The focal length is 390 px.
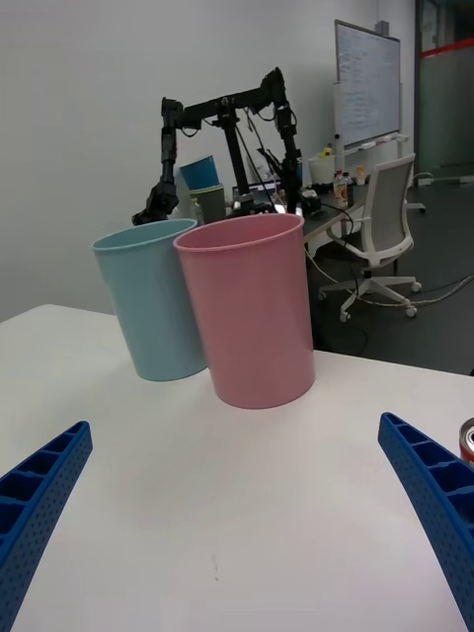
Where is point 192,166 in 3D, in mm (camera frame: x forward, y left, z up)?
(2048, 222, 810)

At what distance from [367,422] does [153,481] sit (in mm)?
252

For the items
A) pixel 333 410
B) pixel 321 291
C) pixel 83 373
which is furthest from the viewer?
pixel 321 291

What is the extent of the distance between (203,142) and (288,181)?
57.46 inches

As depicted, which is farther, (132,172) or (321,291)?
(321,291)

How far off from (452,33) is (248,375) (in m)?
7.165

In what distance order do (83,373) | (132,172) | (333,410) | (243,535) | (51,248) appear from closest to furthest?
(243,535) → (333,410) → (83,373) → (51,248) → (132,172)

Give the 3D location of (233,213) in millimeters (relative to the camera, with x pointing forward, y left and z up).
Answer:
(1098, 1, 298)

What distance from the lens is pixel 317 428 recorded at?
0.455 m

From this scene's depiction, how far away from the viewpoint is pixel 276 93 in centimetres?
99.6

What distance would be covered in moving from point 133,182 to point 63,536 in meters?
1.872

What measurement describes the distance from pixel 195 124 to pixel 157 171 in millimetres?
1146

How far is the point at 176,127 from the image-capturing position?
1.032 m

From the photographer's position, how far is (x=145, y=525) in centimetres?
37.3

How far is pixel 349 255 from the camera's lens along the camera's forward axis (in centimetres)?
241.2

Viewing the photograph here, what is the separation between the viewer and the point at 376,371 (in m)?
0.536

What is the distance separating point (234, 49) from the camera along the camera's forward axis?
97.69 inches

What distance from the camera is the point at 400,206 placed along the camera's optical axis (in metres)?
2.407

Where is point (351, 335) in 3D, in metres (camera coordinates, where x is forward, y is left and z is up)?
(2.322, -0.702, -0.097)

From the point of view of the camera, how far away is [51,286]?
66.54 inches

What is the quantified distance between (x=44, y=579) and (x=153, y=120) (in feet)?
7.016

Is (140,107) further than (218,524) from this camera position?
Yes

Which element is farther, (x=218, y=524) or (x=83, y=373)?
(x=83, y=373)
